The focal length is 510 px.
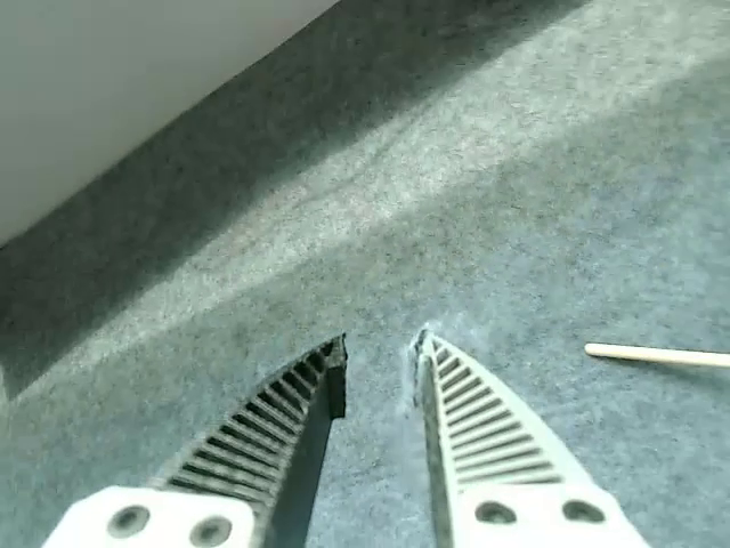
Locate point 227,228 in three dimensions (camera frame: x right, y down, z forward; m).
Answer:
(-0.093, -0.030, 0.345)

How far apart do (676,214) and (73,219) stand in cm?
42.0

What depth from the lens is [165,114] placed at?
385 millimetres

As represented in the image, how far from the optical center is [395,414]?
0.898ft

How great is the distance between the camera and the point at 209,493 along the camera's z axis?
83 mm

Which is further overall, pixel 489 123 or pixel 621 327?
pixel 489 123

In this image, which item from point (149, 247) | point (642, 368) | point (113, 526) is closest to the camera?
point (113, 526)

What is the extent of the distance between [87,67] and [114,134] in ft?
0.22

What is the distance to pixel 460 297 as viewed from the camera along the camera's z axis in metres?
0.27

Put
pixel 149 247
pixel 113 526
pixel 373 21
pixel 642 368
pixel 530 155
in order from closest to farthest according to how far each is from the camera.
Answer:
pixel 113 526, pixel 642 368, pixel 530 155, pixel 373 21, pixel 149 247

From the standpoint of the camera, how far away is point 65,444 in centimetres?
37.9

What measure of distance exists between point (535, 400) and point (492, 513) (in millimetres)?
181

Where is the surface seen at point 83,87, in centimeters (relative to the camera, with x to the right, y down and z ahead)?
(-18.5, -12.2, 33.8)

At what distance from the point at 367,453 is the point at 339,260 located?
109 millimetres

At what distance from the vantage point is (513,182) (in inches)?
10.47

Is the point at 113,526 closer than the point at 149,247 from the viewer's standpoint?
Yes

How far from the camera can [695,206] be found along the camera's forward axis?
229 mm

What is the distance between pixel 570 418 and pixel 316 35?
0.27 meters

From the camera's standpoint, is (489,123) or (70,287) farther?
(70,287)

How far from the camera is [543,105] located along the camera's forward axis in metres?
0.27

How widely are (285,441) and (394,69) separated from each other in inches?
10.39

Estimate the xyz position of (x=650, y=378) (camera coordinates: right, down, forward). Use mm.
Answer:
(124, 46, 226)

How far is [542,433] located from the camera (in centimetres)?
9.3
